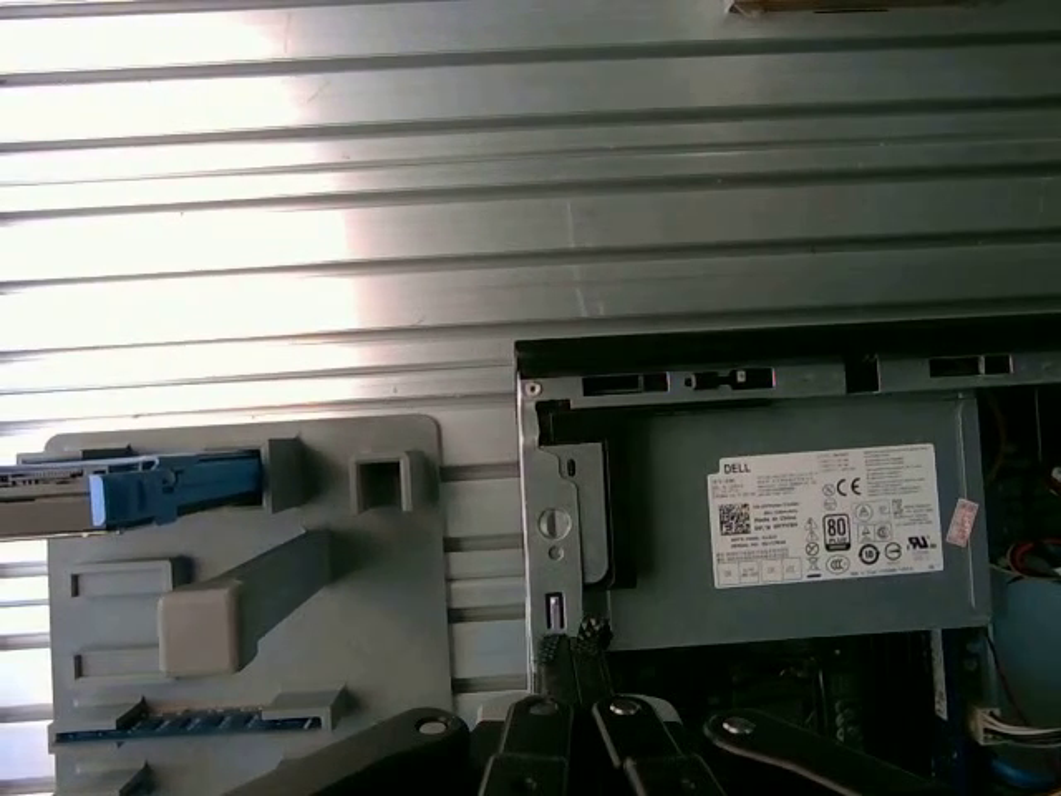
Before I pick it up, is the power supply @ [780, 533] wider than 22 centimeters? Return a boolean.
false

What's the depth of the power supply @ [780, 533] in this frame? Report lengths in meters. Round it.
0.21 meters

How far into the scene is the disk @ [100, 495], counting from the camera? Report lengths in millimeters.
203 millimeters

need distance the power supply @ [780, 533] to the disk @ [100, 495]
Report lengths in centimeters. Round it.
22 centimeters

